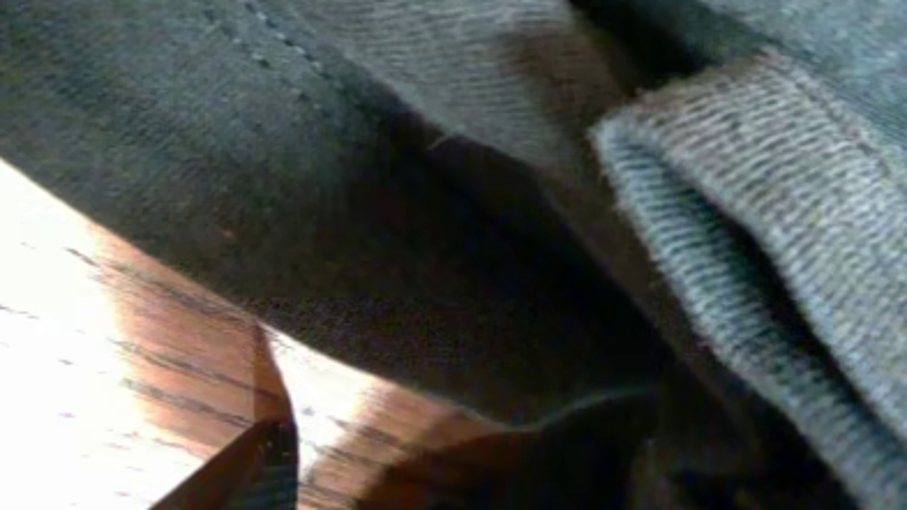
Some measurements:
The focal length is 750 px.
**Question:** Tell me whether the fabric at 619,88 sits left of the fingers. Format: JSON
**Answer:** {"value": false}

